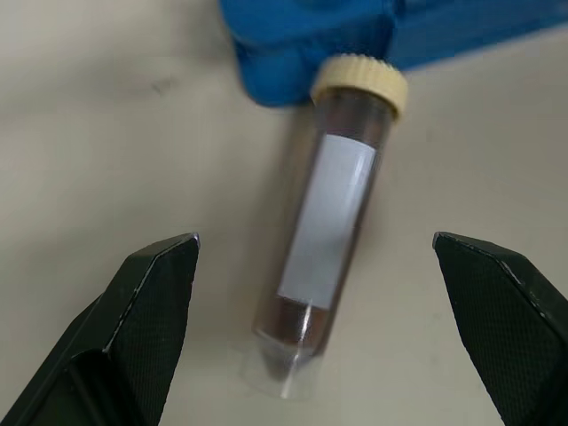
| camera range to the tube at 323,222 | 11.8 cm. |
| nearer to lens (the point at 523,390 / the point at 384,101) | The point at 523,390. |
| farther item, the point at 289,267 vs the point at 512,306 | The point at 289,267. |
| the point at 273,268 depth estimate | 12.1 cm. |
